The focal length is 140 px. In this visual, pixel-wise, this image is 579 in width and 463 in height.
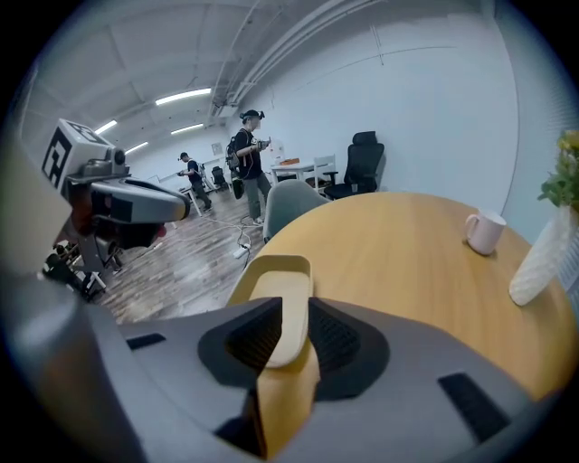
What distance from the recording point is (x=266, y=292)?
245 millimetres

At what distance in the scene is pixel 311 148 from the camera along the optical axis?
2.458 m

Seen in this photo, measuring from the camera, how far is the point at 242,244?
1837 millimetres

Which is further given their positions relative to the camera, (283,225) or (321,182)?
(321,182)

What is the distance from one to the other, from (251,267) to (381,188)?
7.046ft

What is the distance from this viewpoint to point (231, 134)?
5033mm

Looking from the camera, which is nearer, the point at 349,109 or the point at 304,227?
the point at 304,227

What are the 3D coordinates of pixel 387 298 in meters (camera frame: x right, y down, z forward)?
(0.155, 0.114, 0.181)

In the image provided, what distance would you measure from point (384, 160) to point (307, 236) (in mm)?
1927

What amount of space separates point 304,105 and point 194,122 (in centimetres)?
477.6

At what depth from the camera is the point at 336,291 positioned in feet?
0.706

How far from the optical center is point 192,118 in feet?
11.998

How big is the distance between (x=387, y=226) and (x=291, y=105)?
3175 mm

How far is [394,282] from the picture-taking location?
0.660 feet

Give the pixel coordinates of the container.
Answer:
(291, 318)

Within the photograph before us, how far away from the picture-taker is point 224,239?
2.027 m

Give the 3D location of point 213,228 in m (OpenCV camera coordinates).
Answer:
(-1.530, -0.013, 2.428)

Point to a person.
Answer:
(249, 149)

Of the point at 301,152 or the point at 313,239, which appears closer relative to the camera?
the point at 313,239
